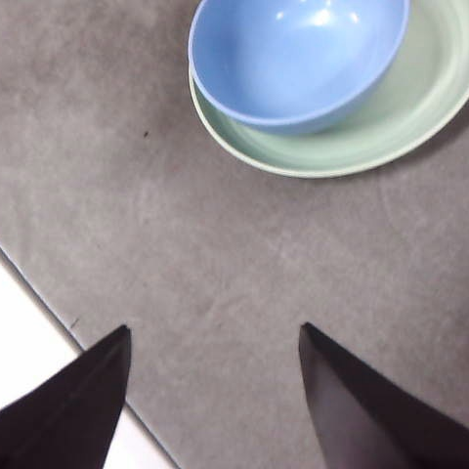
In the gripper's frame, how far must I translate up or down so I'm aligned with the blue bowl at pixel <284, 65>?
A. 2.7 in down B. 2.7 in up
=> B
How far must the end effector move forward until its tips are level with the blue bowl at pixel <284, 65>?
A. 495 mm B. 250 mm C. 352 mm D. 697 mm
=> B
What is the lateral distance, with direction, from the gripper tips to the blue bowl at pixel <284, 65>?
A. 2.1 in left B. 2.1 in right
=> B
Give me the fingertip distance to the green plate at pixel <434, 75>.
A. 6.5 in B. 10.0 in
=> B
